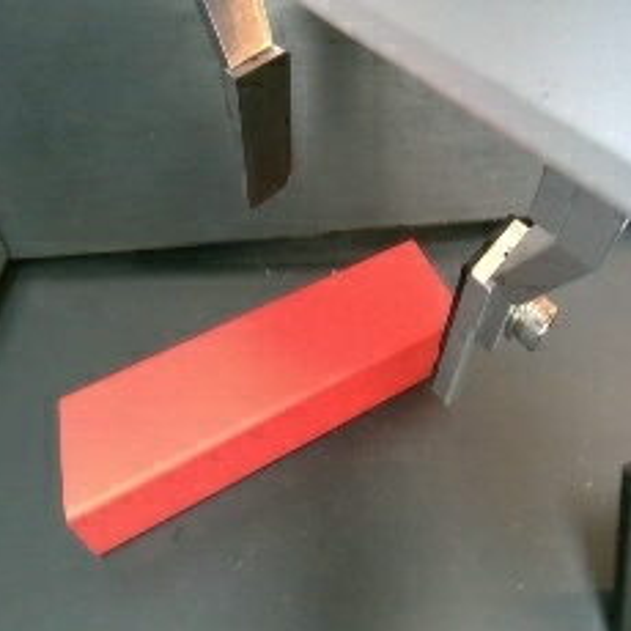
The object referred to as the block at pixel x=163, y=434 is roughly 14.7 cm long.
